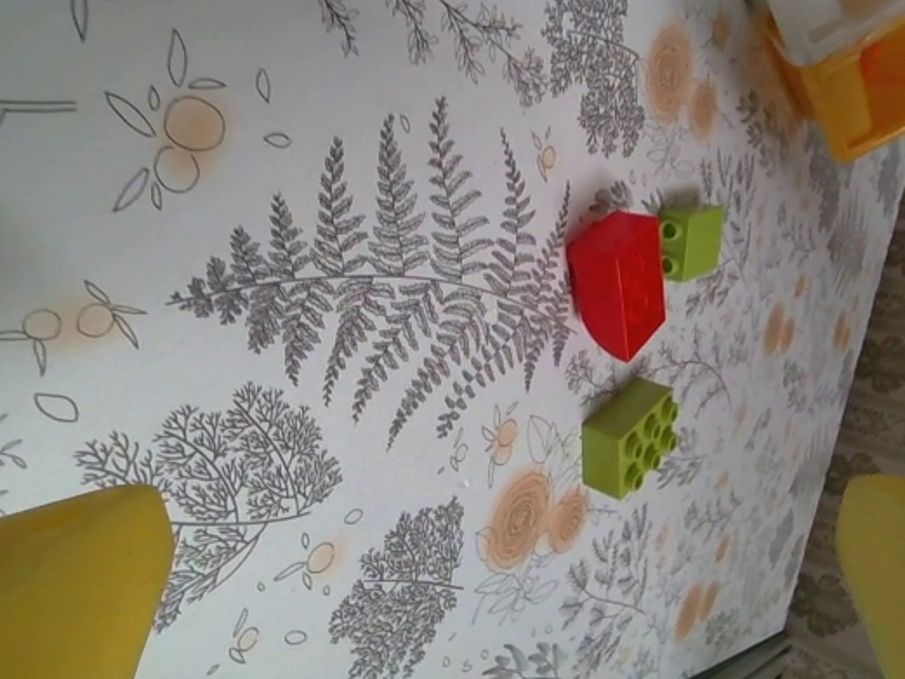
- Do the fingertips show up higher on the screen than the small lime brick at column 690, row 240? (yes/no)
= No
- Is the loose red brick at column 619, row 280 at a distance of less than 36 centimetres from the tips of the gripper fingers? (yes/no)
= Yes
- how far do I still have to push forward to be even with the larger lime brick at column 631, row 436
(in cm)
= 15.4
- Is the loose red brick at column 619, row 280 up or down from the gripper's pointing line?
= down
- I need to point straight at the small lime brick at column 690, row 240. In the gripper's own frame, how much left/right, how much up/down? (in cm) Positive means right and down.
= [8.7, 5.1]
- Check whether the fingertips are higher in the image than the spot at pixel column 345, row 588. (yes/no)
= Yes
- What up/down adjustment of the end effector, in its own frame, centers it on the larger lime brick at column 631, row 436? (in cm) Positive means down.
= 11.7
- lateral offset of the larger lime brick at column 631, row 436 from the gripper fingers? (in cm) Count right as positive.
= 5.6
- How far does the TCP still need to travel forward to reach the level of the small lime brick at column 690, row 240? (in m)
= 0.207
